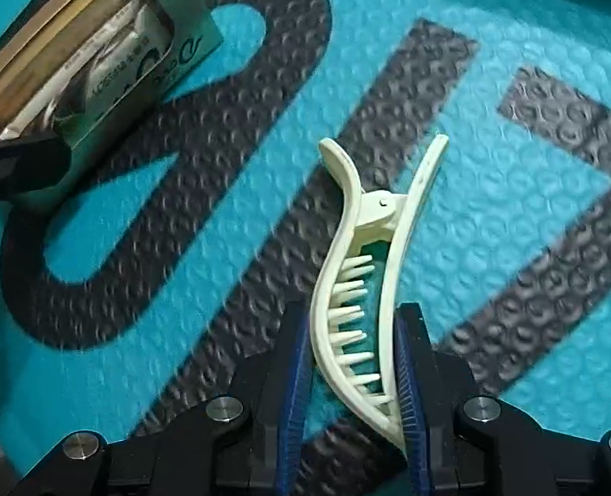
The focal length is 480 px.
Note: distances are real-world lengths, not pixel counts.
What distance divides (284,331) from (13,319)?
0.119 m

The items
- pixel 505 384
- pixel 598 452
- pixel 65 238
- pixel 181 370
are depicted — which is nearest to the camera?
pixel 598 452

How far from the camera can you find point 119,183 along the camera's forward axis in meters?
0.161

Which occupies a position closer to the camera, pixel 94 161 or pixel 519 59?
pixel 519 59

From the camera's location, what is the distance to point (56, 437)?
0.142 metres

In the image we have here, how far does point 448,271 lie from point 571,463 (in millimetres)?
71

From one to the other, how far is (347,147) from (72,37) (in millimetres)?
97

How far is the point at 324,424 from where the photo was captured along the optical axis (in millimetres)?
126

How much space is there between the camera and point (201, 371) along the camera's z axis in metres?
0.138

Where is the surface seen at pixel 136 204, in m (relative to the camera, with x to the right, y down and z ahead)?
(-0.059, -0.014, 0.158)

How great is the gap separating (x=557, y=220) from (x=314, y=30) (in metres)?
0.105

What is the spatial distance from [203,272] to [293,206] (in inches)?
1.36

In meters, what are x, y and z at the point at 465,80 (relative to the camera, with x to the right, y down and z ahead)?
(0.051, -0.053, 0.140)

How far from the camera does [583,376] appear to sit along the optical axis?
0.372 ft

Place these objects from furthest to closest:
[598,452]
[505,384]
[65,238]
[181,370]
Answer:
[65,238], [181,370], [505,384], [598,452]

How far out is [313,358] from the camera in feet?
0.394

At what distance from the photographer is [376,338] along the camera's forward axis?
12.7cm

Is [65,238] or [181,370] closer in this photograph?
[181,370]

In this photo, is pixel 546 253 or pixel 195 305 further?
pixel 195 305

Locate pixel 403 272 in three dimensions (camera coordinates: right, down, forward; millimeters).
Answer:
(27, 7, 132)

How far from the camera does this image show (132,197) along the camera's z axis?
6.24 inches

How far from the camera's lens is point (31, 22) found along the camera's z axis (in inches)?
5.27

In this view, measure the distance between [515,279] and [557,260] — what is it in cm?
1.4
